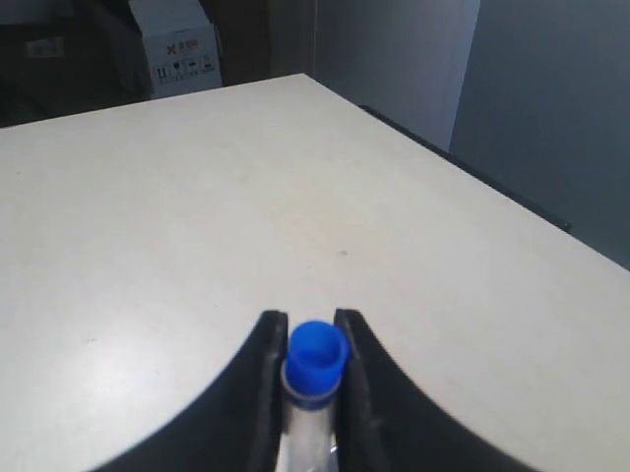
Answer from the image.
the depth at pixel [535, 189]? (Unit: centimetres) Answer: 85 centimetres.
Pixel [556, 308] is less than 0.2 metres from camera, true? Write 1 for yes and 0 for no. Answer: 0
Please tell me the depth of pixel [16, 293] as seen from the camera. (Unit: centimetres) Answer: 37 centimetres.
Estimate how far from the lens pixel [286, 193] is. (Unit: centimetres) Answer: 50 centimetres.
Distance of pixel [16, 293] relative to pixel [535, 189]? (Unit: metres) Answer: 0.79 metres.
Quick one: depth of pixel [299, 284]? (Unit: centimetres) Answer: 39 centimetres.
